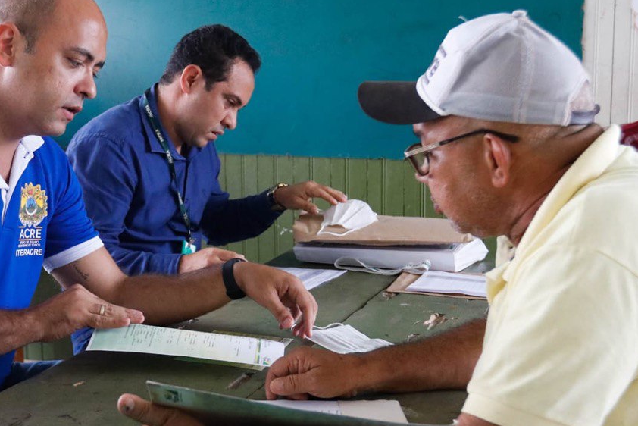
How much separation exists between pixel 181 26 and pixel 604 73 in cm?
217

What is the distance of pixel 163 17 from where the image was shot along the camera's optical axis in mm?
4614

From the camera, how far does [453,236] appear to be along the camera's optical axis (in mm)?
2822

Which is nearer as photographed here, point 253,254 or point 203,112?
point 203,112

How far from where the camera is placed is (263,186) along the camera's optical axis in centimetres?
451

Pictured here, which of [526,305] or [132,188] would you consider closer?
[526,305]

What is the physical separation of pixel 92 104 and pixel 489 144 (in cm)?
395

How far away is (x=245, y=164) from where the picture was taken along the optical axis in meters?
4.53

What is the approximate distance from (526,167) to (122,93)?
12.5ft

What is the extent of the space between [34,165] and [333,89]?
2490 mm

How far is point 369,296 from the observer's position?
2.36m

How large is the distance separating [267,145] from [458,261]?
6.44 ft

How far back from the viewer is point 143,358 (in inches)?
68.4

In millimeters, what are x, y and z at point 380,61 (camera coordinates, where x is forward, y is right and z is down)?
(4225, 302, -743)

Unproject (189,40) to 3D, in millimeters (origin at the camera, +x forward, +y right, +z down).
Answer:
(2873, -439, -584)

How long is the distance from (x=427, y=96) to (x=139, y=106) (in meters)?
1.75

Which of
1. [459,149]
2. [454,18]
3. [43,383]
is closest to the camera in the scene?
[459,149]

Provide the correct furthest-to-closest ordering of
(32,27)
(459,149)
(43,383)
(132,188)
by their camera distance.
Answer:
(132,188)
(32,27)
(43,383)
(459,149)

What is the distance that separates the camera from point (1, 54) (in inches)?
72.0

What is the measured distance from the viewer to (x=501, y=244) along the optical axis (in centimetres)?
246

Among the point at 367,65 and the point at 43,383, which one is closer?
the point at 43,383

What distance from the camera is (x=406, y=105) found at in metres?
1.47

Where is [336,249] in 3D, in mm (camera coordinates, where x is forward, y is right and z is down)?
(2831, 56, 121)
